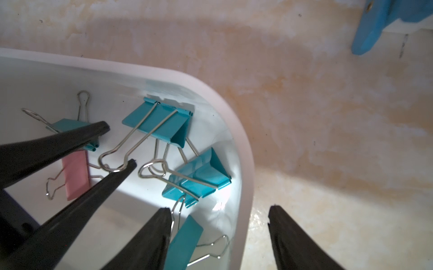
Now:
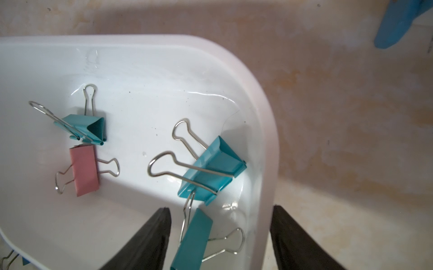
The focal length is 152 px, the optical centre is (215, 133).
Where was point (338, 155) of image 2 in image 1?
[324, 155]
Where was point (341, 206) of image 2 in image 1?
[329, 203]
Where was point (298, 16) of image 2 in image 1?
[282, 25]
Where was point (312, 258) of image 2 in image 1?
on the gripper
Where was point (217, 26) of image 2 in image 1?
[206, 36]
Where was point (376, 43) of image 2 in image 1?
[353, 50]
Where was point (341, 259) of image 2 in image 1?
[331, 255]
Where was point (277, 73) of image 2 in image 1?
[264, 79]
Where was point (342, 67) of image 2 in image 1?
[323, 72]
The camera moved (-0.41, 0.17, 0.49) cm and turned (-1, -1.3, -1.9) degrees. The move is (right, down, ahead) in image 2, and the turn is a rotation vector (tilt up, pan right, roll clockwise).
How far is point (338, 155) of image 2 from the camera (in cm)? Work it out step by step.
Match in image 1: (324, 155)
Lens distortion: small
With the camera's turn undone = (324, 155) rotated by (1, 1.3, 1.9) degrees = (328, 156)
Disparity in x = 328 - 338 = -10 px
Pixels from centre = 328 - 215 = 113 px
Depth = (focal length * move right - pixels from centre * move ahead) / disparity = (152 * (-0.41) - 113 * 0.49) / (-10) = (-62.32 - 55.37) / (-10) = -117.69 / (-10) = 11.8 cm
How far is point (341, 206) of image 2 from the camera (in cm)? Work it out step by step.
Match in image 1: (329, 203)
Lens distortion: small, but non-square pixels can throw off triangulation
Depth ≈ 11.8 cm
